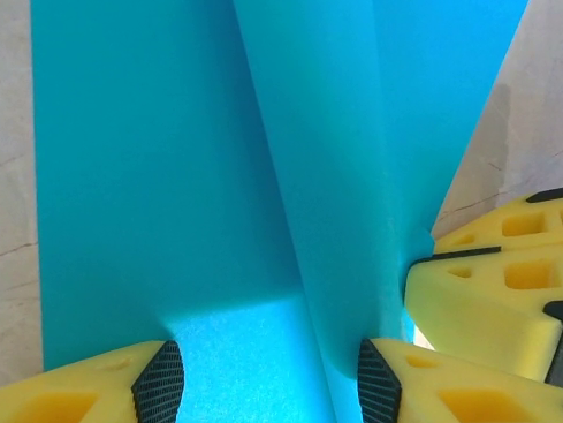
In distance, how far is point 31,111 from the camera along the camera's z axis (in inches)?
2.48

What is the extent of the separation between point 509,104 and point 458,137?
0.020 m

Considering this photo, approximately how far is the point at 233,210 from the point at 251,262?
12 millimetres

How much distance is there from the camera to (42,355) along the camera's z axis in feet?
0.256

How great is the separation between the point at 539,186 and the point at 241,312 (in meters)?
0.103

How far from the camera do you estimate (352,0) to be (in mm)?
80

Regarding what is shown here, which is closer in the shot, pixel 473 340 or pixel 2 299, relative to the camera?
pixel 2 299

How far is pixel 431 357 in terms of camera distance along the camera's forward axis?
0.080 m

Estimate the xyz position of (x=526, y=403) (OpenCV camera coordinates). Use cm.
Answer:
(3.4, 2.7, 6.6)

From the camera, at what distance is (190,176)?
0.080 metres

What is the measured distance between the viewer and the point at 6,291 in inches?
2.78

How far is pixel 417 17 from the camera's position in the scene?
91 mm

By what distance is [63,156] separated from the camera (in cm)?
6.8

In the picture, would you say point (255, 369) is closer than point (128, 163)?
No

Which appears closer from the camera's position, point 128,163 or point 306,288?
point 128,163

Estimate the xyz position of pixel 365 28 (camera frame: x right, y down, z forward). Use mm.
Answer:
(16, -34, 83)

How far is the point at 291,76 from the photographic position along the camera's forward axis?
7.9 centimetres

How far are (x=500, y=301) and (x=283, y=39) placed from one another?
0.066 meters

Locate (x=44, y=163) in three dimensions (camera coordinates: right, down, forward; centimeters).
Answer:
(-3.6, -0.7, 6.7)

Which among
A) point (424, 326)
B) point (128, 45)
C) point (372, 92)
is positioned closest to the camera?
point (128, 45)

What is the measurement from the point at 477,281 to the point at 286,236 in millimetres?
44

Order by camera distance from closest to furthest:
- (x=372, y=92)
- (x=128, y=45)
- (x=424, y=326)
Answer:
1. (x=128, y=45)
2. (x=372, y=92)
3. (x=424, y=326)

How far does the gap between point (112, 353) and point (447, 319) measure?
0.074 m
